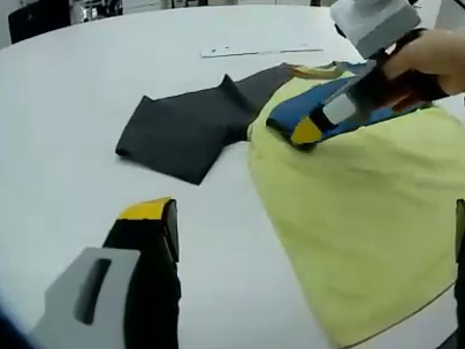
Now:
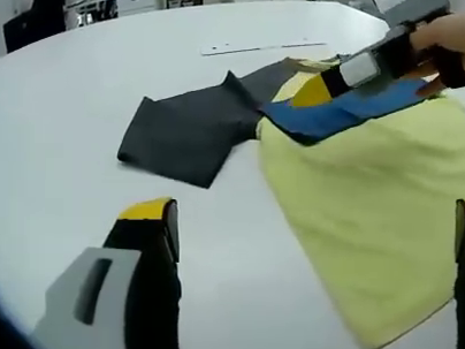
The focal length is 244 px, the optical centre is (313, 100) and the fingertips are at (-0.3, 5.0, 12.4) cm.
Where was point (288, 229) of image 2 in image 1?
[271, 229]
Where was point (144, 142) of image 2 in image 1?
[141, 139]
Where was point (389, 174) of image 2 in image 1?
[375, 181]
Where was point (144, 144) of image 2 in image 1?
[141, 141]
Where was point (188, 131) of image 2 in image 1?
[183, 131]
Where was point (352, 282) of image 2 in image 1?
[329, 283]
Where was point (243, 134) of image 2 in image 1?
[235, 135]
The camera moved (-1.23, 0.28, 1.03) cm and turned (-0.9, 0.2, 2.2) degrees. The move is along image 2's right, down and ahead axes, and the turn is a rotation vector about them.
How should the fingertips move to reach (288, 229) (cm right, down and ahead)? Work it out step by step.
Same point in image 1: (271, 229)
Lens distortion: too large to triangulate
Depth: about 17.9 cm
Right of the camera: about -2.1 cm
Down from the camera: about 10.6 cm
Offset = (right, down, depth) - fingertips = (-2.1, 10.6, 17.9) - (-0.3, 5.0, 12.4) = (-1.8, 5.6, 5.5) cm
If I closed now, would that point be between the fingertips? no
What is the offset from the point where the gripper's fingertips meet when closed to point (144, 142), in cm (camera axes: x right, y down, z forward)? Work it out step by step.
Same point in image 1: (141, 139)
Lens distortion: too large to triangulate
Depth: about 22.1 cm
Right of the camera: about -18.9 cm
Down from the camera: about 4.6 cm
Offset = (right, down, depth) - fingertips = (-18.9, 4.6, 22.1) - (-0.3, 5.0, 12.4) = (-18.6, -0.4, 9.7) cm
If I closed now, would that point be between the fingertips? no
